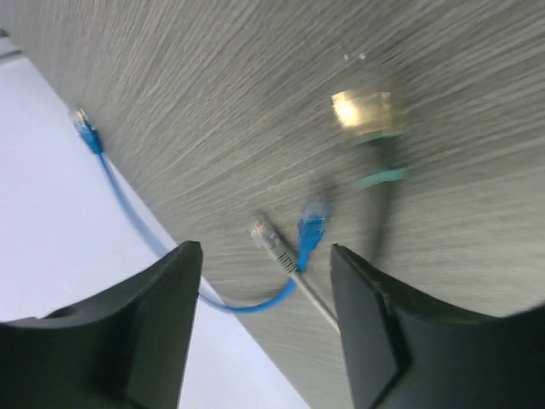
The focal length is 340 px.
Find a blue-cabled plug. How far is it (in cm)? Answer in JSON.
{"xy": [88, 131], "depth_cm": 31.0}
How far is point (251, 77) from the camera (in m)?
0.168
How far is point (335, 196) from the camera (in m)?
0.182
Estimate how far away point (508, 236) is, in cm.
13.6
